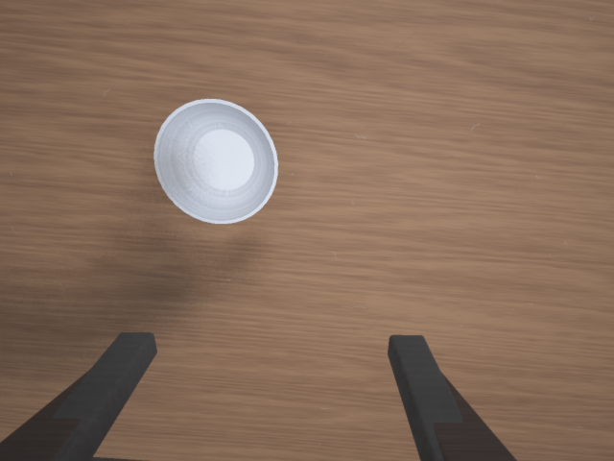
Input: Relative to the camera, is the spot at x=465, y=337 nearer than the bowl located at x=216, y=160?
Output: No.
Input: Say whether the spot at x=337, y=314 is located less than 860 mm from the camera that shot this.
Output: Yes.
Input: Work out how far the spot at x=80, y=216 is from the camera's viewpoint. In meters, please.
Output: Its depth is about 0.344 m.
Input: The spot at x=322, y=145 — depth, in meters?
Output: About 0.317 m.
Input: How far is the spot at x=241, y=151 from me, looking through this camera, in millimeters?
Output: About 316 mm from the camera.
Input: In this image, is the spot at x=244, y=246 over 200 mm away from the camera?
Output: Yes.
